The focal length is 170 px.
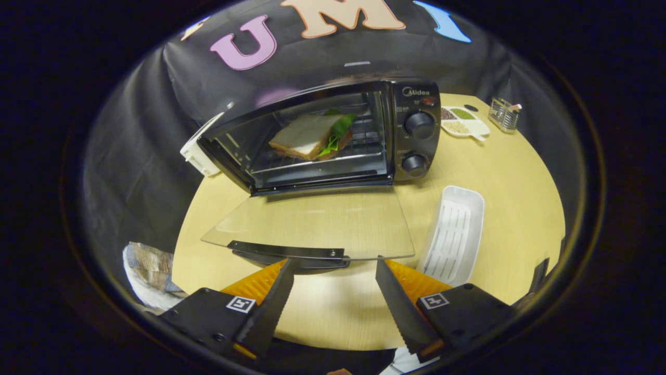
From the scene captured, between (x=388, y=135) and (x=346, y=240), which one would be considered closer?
(x=388, y=135)

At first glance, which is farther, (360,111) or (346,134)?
(360,111)

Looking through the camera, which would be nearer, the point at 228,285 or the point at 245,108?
the point at 245,108

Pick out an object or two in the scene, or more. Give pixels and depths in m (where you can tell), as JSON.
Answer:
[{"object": "black toaster oven", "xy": [411, 135], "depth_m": 0.172}, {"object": "small wire basket", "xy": [503, 114]}, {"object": "white block", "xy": [200, 151]}, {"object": "sandwich", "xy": [312, 136], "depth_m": 0.245}, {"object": "round wooden table", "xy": [510, 177]}, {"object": "empty white ribbed tray", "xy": [453, 235], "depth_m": 0.207}]

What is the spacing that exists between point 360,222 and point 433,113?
206mm

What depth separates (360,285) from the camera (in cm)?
21.1

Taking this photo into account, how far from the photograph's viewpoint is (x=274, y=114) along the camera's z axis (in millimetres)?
379

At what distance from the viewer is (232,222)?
13.07 inches

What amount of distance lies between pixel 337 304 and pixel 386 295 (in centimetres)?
14.2

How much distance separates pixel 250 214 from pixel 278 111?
259 millimetres

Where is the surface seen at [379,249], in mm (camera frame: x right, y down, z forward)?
(63, 92, 234)

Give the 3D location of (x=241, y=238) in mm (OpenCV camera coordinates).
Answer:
(-195, 104, 301)

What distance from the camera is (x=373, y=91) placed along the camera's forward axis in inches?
5.74

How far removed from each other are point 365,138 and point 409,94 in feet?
0.57

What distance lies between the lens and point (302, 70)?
0.45 meters

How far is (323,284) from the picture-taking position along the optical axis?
0.730 feet

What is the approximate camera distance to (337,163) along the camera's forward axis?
285mm

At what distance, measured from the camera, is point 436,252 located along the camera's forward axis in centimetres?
20.2
